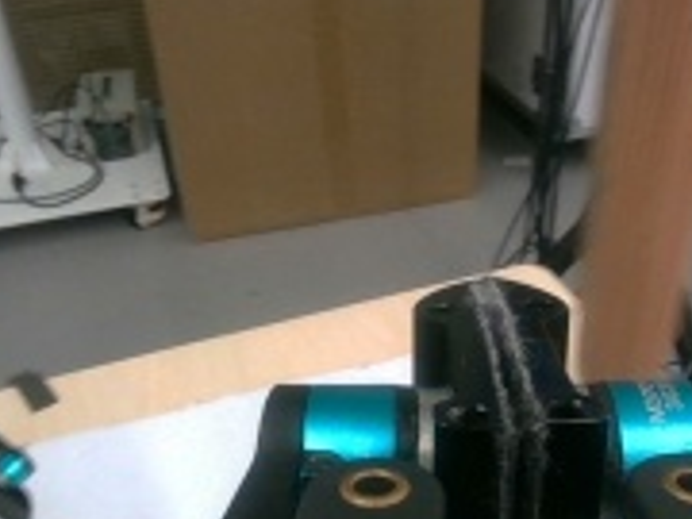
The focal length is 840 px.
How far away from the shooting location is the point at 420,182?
2138 mm

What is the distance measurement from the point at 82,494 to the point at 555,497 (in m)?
0.524

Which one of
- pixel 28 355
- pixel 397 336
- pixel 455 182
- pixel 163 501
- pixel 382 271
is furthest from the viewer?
pixel 455 182

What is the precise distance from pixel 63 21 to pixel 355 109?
943mm

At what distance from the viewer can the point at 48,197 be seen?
2.108 meters

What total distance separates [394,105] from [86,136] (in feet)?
2.818

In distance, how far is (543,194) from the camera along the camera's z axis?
1.424 m

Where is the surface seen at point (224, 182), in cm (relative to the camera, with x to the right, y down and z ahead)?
(-27.9, -17.7, 199.6)

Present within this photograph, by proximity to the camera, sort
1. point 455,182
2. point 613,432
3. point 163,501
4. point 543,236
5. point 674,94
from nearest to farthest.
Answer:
point 613,432 < point 674,94 < point 163,501 < point 543,236 < point 455,182

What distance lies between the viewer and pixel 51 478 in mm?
564

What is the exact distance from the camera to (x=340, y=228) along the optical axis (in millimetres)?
2057

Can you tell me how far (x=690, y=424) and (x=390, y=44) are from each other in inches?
75.90

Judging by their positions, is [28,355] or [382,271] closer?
[28,355]

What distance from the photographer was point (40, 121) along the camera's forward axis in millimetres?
2426

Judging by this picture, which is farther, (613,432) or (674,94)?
(674,94)

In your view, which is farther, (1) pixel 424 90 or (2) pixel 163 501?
(1) pixel 424 90

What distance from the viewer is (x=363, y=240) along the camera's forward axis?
200.8 centimetres

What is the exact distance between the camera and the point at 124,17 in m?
2.439

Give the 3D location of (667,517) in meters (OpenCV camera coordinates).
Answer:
(0.026, 0.021, 0.065)

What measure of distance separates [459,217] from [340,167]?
0.319 m

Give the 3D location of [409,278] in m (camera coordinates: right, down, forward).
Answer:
(0.145, 0.045, 1.865)

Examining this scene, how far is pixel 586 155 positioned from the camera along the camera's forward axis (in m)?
2.285

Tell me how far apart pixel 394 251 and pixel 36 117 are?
116.9cm
